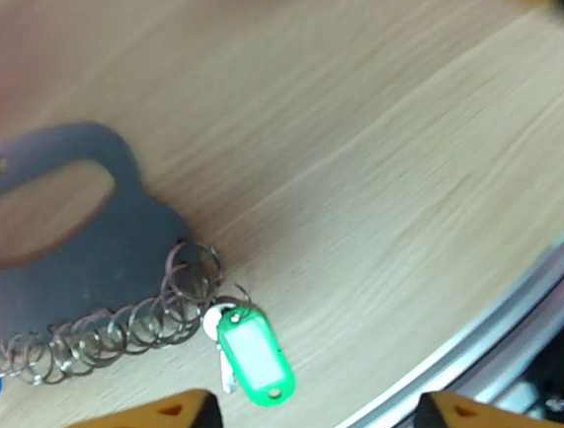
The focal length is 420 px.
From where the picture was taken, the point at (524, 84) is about 17 centimeters away.
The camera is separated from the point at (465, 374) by 18 centimeters.
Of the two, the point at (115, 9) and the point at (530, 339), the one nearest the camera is the point at (115, 9).
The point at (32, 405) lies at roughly 15 centimeters from the camera.
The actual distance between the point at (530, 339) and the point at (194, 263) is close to 18 centimeters.
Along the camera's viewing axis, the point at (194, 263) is 16 centimeters out.
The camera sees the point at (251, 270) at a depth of 16 centimeters.
